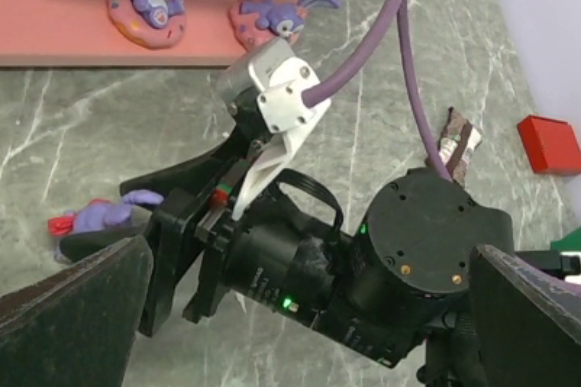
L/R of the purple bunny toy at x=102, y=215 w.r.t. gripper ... left
